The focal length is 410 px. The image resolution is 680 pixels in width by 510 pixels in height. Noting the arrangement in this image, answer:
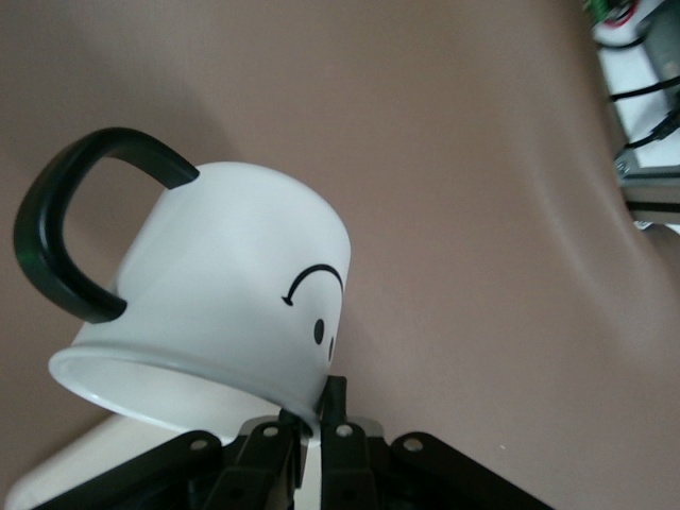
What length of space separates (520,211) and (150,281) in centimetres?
34.7

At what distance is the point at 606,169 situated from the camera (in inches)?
15.59

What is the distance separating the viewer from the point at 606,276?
0.42m

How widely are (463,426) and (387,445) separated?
325mm

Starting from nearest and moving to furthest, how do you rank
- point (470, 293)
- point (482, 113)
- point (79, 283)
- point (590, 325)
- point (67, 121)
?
point (79, 283), point (67, 121), point (482, 113), point (470, 293), point (590, 325)

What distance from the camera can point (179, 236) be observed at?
12.9cm

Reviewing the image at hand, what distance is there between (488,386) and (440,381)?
0.05 meters

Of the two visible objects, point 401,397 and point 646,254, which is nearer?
point 401,397

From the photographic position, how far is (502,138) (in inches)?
14.39

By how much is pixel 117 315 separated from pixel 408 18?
0.32m

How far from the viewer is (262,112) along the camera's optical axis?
1.035 ft

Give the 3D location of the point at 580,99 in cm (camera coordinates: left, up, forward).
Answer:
(-21.9, 14.8, 37.7)

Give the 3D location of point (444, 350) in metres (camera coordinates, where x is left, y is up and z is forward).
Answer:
(-0.095, -0.085, 0.386)

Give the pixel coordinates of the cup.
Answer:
[228,292]

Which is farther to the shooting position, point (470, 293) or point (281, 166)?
point (470, 293)

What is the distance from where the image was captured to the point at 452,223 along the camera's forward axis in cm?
36.7

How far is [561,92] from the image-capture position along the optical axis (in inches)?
14.64

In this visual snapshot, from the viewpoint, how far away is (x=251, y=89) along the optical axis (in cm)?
31.1

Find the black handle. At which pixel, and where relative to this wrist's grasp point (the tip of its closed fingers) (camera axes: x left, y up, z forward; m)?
(74,223), offset (0.185, 0.088, 0.133)
